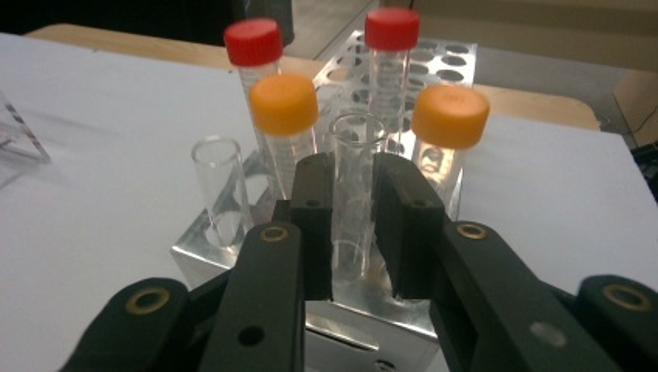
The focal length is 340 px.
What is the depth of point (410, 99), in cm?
20.5
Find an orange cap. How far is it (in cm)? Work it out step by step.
Position in the image: (450, 112)
Opposite edges: (414, 108), (482, 124)
Apparent size = √((482 - 414)² + (124 - 108)²) = 70 px
Actual size ≈ 1.9 cm
Depth = focal length · actual size / apparent size = 340 · 1.9 / 70 = 9.2 cm
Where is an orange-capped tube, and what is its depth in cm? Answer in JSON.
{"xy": [281, 95], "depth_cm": 10.0}
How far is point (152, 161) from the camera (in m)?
0.275
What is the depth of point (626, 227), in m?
0.230
